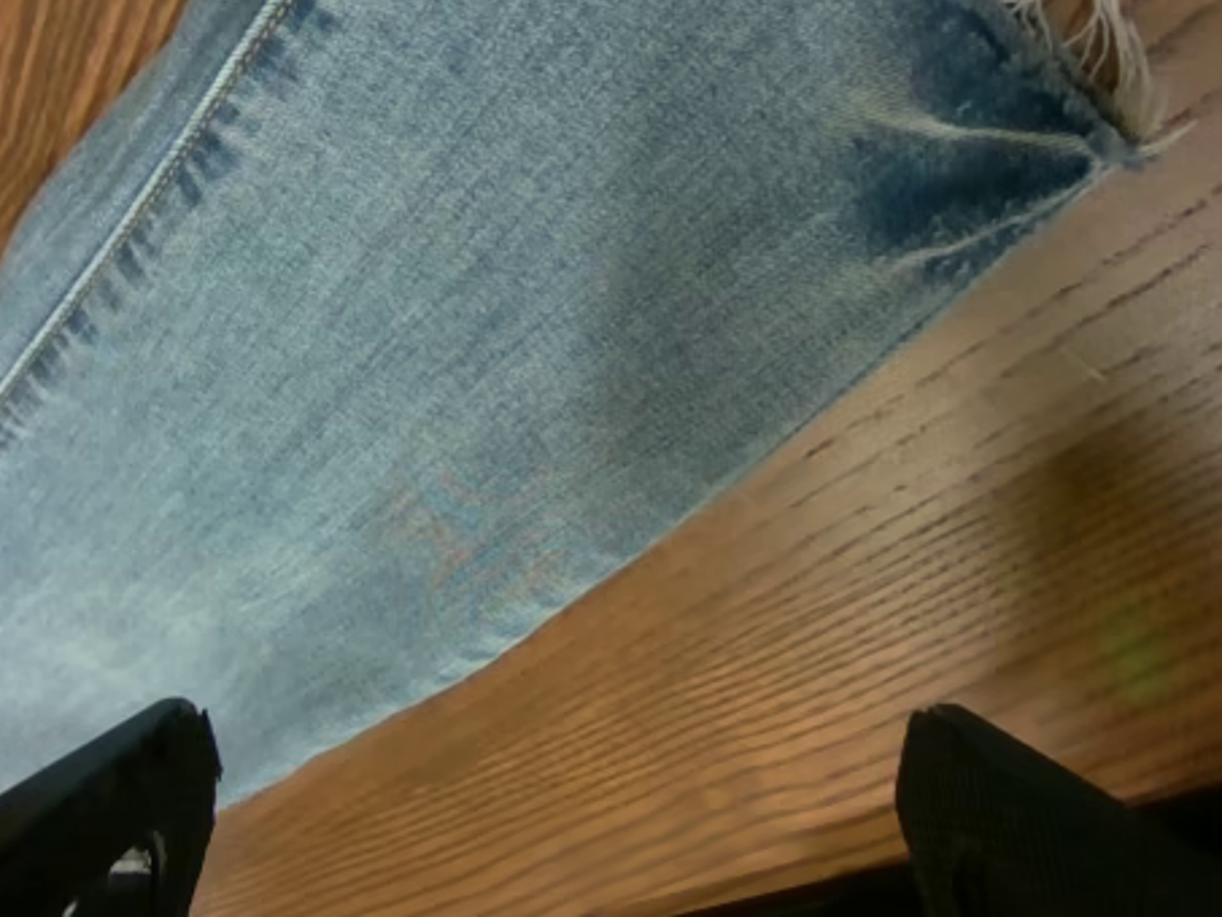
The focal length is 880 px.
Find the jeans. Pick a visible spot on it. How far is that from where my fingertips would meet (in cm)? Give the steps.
Where the fingertips would meet: pixel (554, 749), depth: about 9.5 cm
Jeans: pixel (513, 211), depth: about 16.8 cm
Forward = object depth - fingertip depth = 16.8 - 9.5 = 7.3 cm
Right of the fingertips: about -0.8 cm
Down from the fingertips: about -7.6 cm
Distance = sqrt(forward^2 + right^2 + down^2) = sqrt(7.3^2 + (-0.8)^2 + (-7.6)^2) = 10.6 cm
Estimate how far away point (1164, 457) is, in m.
0.156
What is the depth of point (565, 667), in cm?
23.3
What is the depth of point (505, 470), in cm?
19.9
